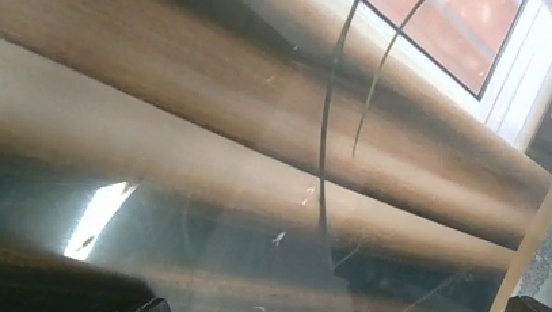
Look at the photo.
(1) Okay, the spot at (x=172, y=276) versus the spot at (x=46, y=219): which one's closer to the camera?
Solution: The spot at (x=46, y=219)
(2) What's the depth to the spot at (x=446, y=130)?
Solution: 21.3cm
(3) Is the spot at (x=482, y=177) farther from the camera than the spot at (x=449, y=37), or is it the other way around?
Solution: The spot at (x=482, y=177)
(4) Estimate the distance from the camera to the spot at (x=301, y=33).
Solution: 15.3cm
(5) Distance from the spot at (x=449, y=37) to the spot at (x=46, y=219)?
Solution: 13.7cm
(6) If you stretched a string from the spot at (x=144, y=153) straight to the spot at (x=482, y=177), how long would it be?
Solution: 16.2cm
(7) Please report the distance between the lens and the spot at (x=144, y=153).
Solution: 13.4cm
